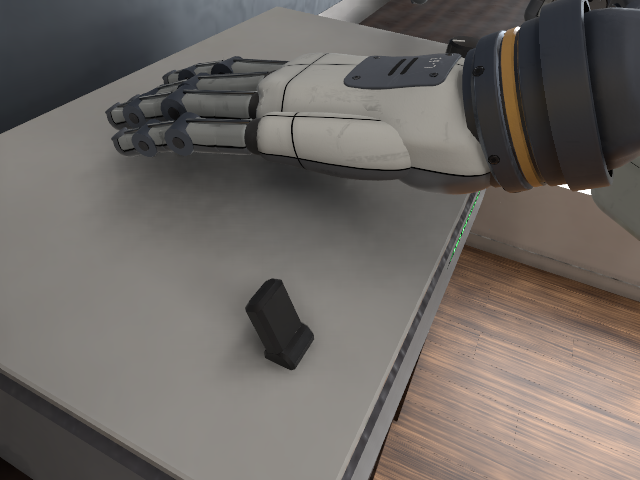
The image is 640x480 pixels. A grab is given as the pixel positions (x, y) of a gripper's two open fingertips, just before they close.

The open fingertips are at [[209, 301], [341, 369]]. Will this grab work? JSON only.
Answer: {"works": true}

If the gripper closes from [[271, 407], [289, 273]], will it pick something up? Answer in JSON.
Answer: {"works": true}

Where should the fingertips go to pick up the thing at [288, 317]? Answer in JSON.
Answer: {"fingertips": [[231, 313], [319, 351]]}

